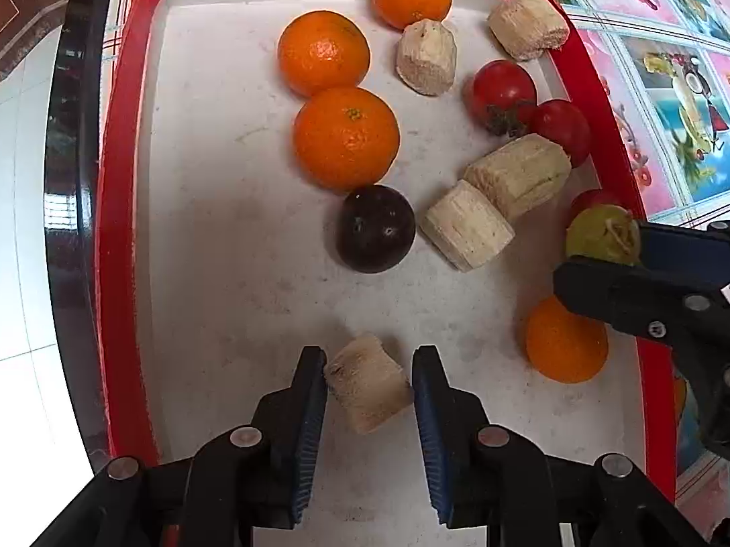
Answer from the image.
> How wide does the dark fruit at (375, 224) measure?
Maybe 0.025 m.
> Which is more close to camera, the green fruit at (606, 233) or the orange at (323, 49)?
The green fruit, it seems.
